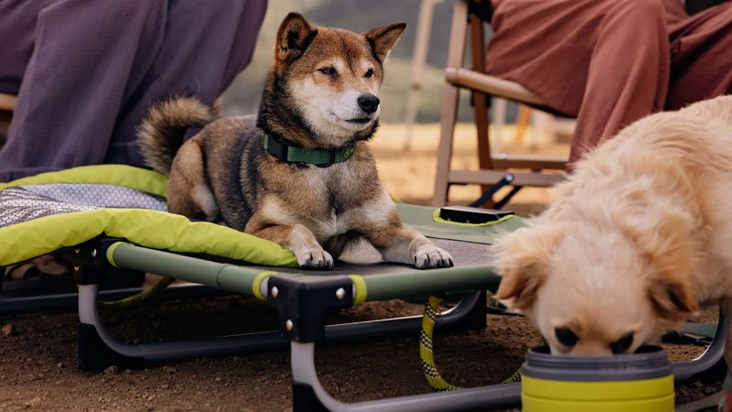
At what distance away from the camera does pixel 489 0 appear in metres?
4.75

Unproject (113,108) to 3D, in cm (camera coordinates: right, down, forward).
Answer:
(-106, -41, 396)

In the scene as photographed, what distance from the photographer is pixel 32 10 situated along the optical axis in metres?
4.12

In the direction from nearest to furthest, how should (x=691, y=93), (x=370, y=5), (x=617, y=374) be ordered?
(x=617, y=374) < (x=691, y=93) < (x=370, y=5)

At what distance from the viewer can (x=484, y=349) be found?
3.28 metres

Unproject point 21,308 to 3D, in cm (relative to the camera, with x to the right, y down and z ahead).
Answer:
(-127, 38, 351)

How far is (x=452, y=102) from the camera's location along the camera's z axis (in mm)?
4672

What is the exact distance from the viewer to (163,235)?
269cm

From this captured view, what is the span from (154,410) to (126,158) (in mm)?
1742

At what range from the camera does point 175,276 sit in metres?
2.55

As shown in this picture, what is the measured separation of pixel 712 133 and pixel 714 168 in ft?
0.44

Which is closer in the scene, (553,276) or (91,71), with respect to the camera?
(553,276)

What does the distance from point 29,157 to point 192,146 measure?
84cm

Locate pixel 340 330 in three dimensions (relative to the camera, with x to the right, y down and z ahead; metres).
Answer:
(-0.08, 0.41, 3.15)

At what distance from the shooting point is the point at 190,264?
248 cm

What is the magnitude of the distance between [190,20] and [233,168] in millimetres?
1146

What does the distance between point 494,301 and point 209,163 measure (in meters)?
1.24

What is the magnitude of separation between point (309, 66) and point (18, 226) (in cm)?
100

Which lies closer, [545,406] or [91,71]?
[545,406]

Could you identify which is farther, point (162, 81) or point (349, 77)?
point (162, 81)

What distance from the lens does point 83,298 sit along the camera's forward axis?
2.89 m

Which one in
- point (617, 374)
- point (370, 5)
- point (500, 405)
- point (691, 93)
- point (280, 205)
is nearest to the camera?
point (617, 374)

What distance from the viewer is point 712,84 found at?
12.0ft
